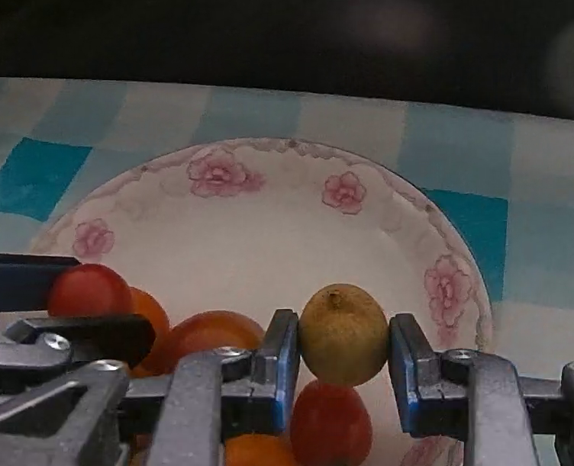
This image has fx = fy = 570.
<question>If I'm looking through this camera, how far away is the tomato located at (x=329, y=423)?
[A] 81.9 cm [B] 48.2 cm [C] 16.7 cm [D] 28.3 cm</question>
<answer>[C] 16.7 cm</answer>
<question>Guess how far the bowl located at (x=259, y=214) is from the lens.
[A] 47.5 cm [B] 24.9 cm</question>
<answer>[B] 24.9 cm</answer>
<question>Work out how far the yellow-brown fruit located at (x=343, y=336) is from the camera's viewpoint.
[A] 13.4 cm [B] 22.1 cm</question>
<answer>[A] 13.4 cm</answer>
